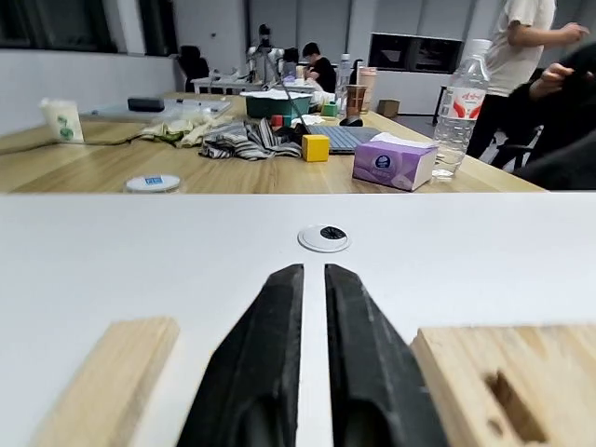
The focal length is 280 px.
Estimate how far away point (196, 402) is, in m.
0.052
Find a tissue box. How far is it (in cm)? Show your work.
Position in the image: (402, 167)
Opposite edges: (354, 162), (432, 169)
Apparent size = sqrt((432 - 354)**2 + (169 - 162)**2) = 78 px
Physical size ~ 13.6 cm
Depth = focal length * physical size / apparent size = 280 * 13.6 / 78 = 48.8 cm
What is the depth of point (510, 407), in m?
0.135
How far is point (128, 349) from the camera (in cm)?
16.2
